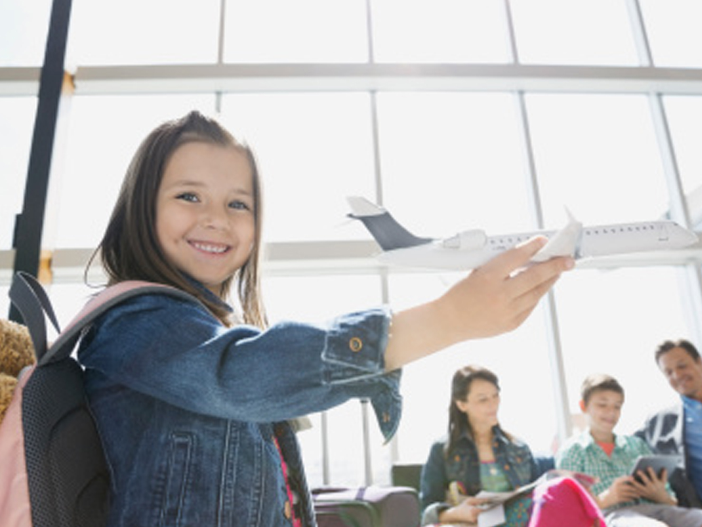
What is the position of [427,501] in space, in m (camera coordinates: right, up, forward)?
(0.34, -1.07, 2.52)

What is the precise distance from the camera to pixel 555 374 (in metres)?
4.10

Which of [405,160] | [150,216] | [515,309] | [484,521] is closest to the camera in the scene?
[515,309]

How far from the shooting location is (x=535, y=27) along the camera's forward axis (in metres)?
5.12

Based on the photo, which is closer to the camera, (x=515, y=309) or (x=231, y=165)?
(x=515, y=309)

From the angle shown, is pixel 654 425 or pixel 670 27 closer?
pixel 654 425

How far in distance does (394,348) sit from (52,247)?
14.2ft

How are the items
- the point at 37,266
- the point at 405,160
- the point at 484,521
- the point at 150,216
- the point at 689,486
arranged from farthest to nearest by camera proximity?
the point at 405,160, the point at 37,266, the point at 689,486, the point at 484,521, the point at 150,216

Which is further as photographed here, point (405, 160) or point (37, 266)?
point (405, 160)

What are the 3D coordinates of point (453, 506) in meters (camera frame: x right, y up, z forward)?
(0.44, -1.06, 2.43)

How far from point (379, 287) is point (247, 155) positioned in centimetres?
349

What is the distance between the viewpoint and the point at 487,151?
4.73 meters

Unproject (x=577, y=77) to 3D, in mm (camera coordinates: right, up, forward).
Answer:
(1916, 1568, 4879)

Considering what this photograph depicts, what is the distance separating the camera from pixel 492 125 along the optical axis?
4.86 m

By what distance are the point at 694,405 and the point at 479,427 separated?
3.77ft

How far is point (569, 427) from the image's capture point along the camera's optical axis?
3.98 meters

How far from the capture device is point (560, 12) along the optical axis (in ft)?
17.1

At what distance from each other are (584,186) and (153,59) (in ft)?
12.1

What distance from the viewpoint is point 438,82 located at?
481cm

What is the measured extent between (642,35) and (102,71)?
184 inches

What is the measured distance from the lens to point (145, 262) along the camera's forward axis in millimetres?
711

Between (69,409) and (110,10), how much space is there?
203 inches

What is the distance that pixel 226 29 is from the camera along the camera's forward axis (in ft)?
16.0
